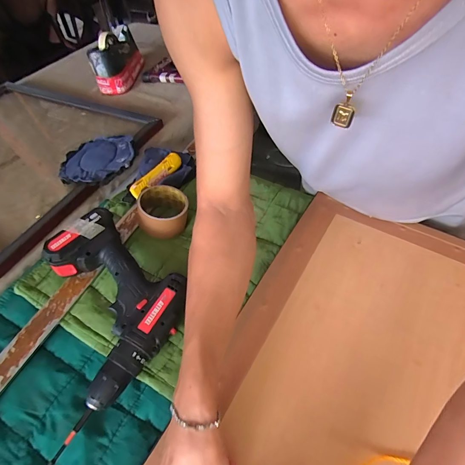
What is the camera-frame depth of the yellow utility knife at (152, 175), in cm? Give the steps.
Edge pixels: (132, 195), (179, 156)
True size parallel to the image plane ≈ 12.2 cm
Size in the image = √((179 - 132)² + (195 - 156)²) = 61 px
Focal length ≈ 290 px
Distance = focal length · true size / size in the image = 290 · 12.2 / 61 = 58.0 cm
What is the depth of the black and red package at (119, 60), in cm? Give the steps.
Edge pixels: (103, 31), (126, 92)
True size parallel to the image plane ≈ 18.6 cm
Size in the image = √((126 - 103)² + (92 - 31)²) = 65 px
Distance = focal length · true size / size in the image = 290 · 18.6 / 65 = 83.0 cm
